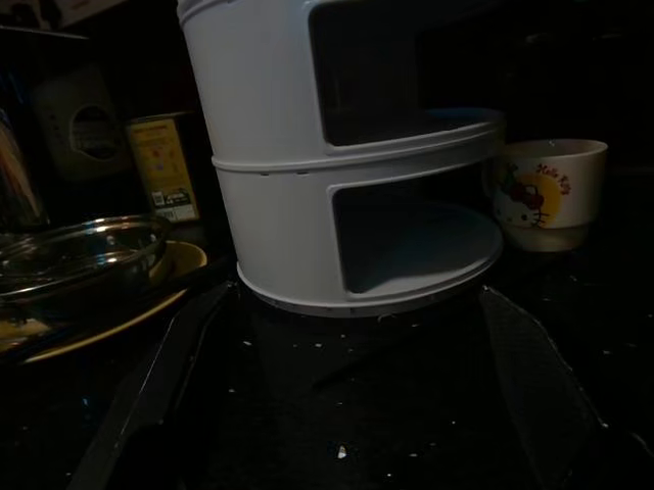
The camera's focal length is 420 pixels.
Prompt: Please report the distance between the lens and the spot at (71, 127). Measure in cm.
Response: 50.0 cm

Prompt: What distance separates the spot at (59, 350) from the camera? Measure in cm.
Response: 27.7 cm

Prompt: Identify whichever of the spot at (632, 433) and the spot at (71, 173) lies farther from the camera.
Response: the spot at (71, 173)

Prompt: For this image, determine the depth of the spot at (602, 423). Measure in cm.
Response: 6.2 cm

Prompt: Depth to the spot at (297, 388), please. Measure in cm.
Response: 23.6 cm

Prompt: What distance separates the spot at (352, 387) from the camera? Measure in cm.
Response: 23.1 cm

